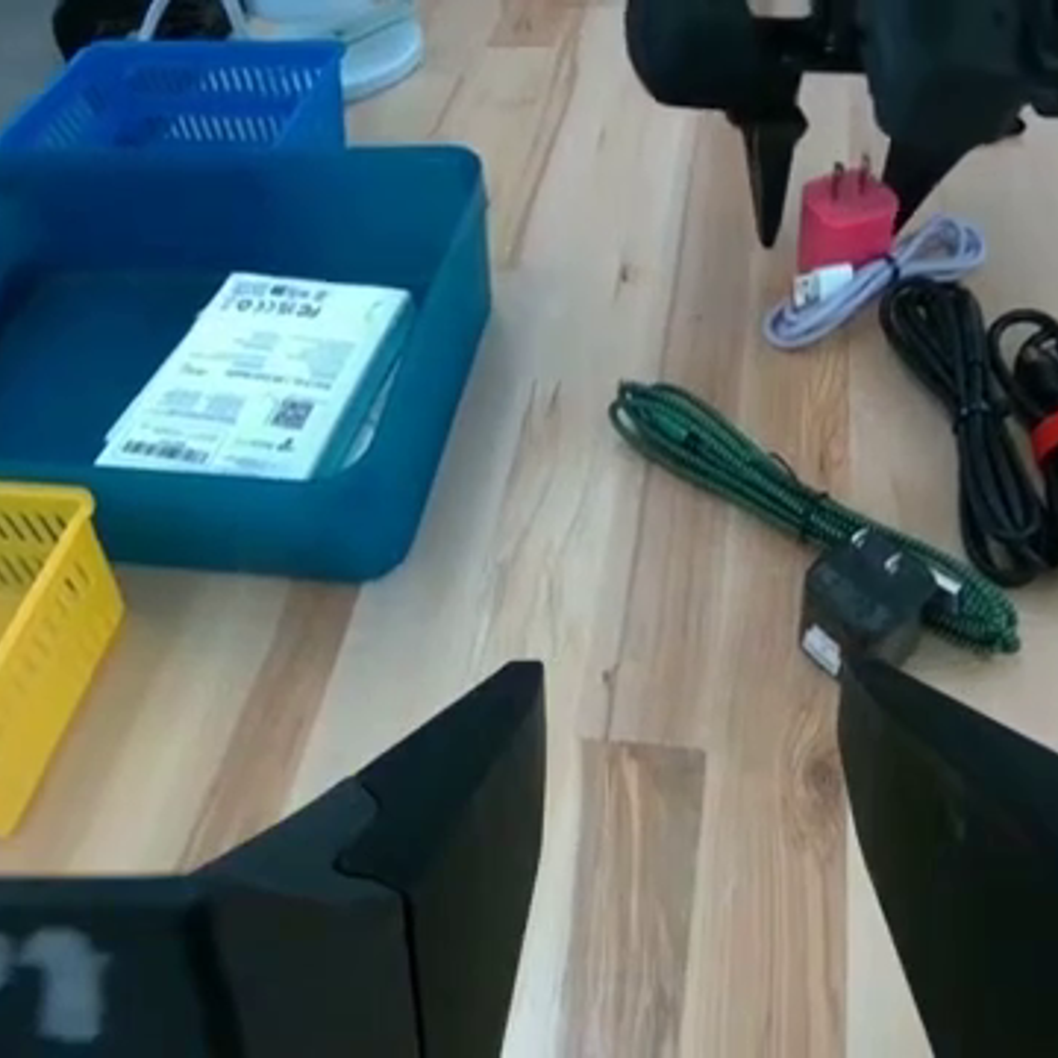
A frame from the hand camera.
Checking: how far is the red plug @ (x=847, y=218) from my camera right now? A rough figure will do.
Roughly 16 inches.
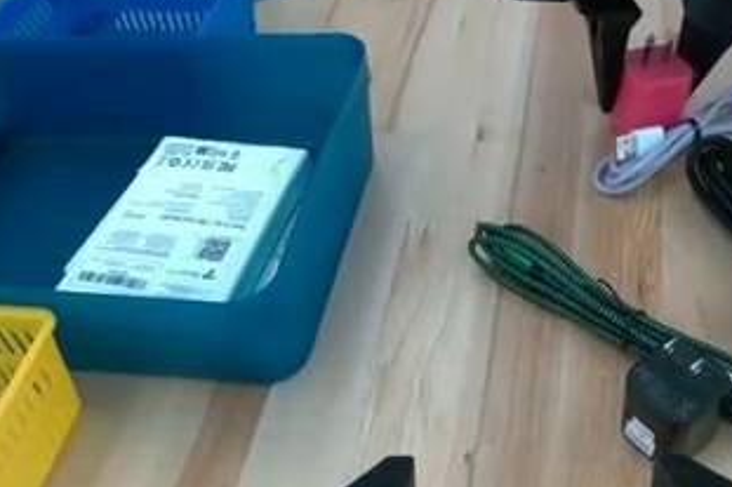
Checking: how far is the small black power adapter @ (x=679, y=387) from my camera right now? A rough figure will do.
Roughly 11 inches.
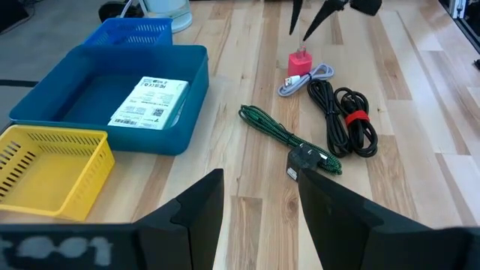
Checking: how far is the small black power adapter @ (x=305, y=157) from my camera right now? A rough figure will do.
Roughly 11 inches.
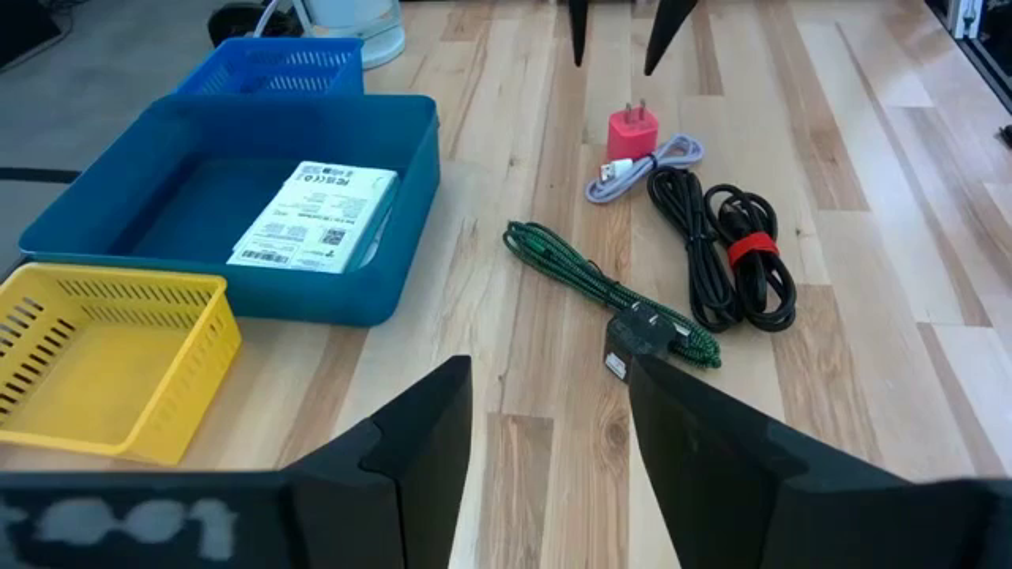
Checking: how far is the red plug @ (x=634, y=120) from my camera right now? A rough figure will do.
Roughly 16 inches.
